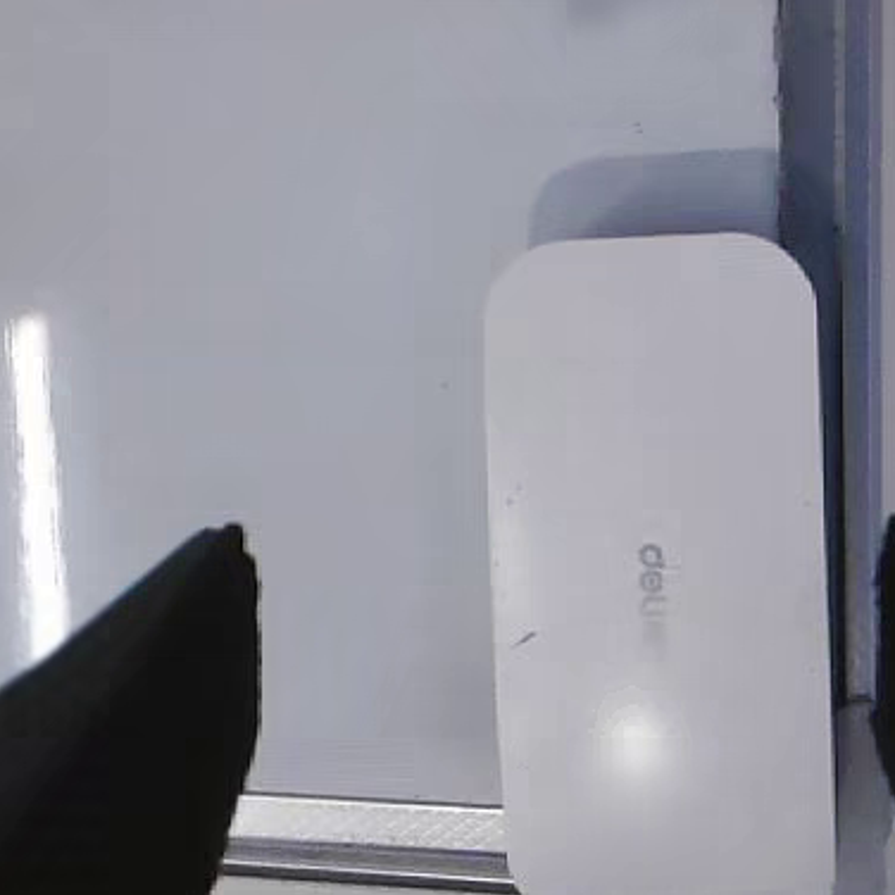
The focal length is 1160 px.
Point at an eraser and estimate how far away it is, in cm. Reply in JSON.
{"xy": [658, 574], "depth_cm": 21.7}
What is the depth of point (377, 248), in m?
0.245
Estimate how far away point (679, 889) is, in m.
0.216
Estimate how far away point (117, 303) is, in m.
0.254
